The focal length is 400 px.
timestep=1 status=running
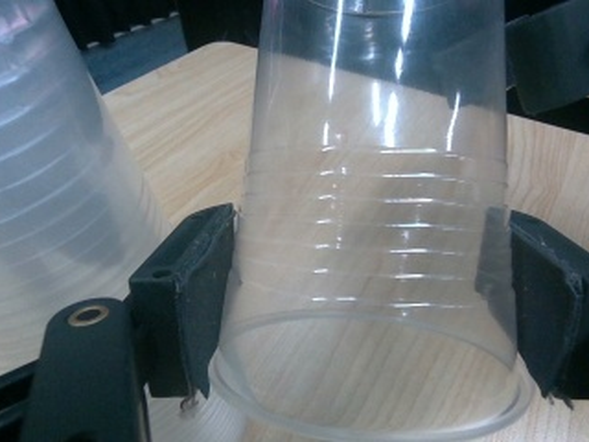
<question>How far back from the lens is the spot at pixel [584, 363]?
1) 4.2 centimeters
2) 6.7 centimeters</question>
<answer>2) 6.7 centimeters</answer>
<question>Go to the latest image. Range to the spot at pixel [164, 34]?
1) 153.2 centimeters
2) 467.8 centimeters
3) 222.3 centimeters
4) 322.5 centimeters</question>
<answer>3) 222.3 centimeters</answer>
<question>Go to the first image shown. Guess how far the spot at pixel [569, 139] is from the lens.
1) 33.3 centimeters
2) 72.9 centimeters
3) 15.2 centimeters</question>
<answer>1) 33.3 centimeters</answer>
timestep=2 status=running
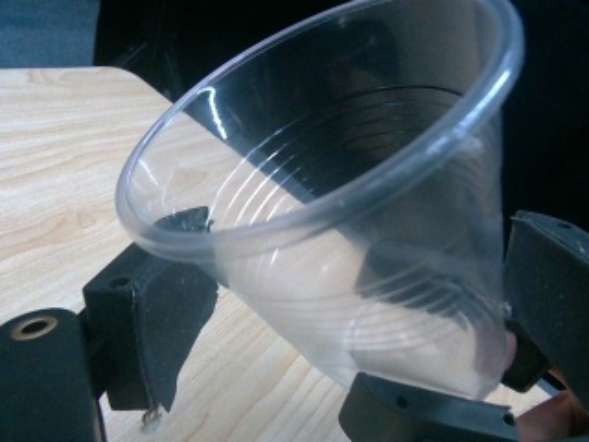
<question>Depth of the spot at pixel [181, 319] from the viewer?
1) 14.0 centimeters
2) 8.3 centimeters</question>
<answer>2) 8.3 centimeters</answer>
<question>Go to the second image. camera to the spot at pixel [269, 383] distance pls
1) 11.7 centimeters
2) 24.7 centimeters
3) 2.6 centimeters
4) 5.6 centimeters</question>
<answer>2) 24.7 centimeters</answer>
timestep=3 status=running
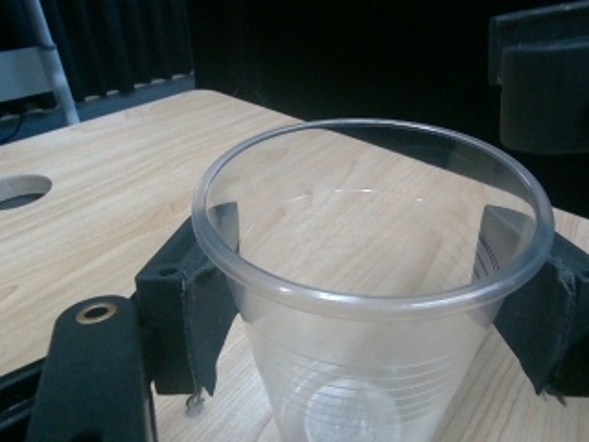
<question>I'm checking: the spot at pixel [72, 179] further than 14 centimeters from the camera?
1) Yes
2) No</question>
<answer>1) Yes</answer>
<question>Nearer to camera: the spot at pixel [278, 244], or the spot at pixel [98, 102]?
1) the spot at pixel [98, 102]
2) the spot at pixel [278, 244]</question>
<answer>2) the spot at pixel [278, 244]</answer>
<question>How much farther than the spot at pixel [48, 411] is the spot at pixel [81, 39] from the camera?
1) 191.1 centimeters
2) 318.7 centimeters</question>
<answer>1) 191.1 centimeters</answer>
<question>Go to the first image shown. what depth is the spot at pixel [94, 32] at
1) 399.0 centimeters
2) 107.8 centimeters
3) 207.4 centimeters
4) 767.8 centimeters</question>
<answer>3) 207.4 centimeters</answer>
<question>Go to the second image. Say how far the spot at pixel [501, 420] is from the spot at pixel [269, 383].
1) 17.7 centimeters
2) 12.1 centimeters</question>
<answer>1) 17.7 centimeters</answer>
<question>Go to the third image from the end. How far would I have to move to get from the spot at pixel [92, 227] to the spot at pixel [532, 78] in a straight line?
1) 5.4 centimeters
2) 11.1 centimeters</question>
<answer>2) 11.1 centimeters</answer>
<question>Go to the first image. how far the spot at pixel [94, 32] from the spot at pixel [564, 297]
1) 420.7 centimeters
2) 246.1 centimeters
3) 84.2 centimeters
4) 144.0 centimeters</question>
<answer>2) 246.1 centimeters</answer>
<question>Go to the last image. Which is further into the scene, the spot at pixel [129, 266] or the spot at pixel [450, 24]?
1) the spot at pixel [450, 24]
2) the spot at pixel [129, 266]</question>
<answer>1) the spot at pixel [450, 24]</answer>
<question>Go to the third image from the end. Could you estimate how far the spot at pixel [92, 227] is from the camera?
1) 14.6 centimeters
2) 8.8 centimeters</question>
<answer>2) 8.8 centimeters</answer>
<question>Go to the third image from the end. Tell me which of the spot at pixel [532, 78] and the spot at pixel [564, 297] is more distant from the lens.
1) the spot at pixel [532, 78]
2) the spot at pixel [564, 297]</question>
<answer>1) the spot at pixel [532, 78]</answer>
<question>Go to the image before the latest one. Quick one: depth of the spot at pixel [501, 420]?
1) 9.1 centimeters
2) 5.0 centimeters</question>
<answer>1) 9.1 centimeters</answer>
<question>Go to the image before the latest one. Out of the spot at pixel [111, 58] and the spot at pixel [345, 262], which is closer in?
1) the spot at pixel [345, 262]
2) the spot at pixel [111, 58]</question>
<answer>1) the spot at pixel [345, 262]</answer>
